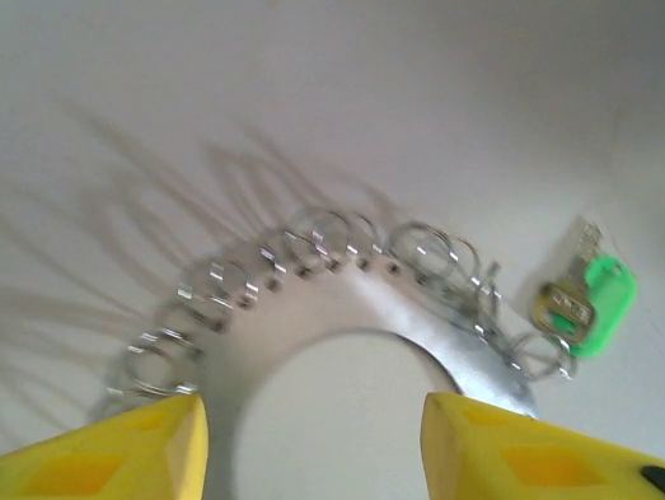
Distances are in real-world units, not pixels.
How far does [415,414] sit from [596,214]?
11.8cm

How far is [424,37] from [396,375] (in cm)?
13.8

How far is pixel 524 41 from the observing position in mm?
224

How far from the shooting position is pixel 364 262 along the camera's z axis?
0.184 meters

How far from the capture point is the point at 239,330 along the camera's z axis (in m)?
0.168

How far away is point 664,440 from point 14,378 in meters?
0.240

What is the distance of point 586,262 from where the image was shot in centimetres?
21.1

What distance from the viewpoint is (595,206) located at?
8.63 inches

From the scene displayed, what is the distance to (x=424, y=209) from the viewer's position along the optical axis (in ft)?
0.641

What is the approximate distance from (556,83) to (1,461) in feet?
0.782

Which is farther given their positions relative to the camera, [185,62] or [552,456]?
[185,62]

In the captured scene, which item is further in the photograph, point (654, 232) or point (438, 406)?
point (654, 232)

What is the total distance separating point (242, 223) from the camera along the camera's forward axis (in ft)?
0.571

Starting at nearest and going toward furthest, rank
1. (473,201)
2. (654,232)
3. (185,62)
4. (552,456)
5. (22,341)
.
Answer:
1. (552,456)
2. (22,341)
3. (185,62)
4. (473,201)
5. (654,232)

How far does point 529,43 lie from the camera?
225 millimetres

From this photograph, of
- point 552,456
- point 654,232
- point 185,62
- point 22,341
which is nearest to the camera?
point 552,456

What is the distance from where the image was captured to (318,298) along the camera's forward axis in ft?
0.582

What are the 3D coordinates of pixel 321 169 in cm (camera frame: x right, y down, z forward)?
(-0.4, -3.0, 18.6)

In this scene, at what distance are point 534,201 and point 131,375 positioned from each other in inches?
6.62

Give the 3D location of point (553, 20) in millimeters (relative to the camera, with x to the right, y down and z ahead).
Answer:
(102, -106, 231)

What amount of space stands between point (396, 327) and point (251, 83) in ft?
0.344

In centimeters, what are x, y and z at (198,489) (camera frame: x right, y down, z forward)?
(-2.4, 4.3, 9.0)
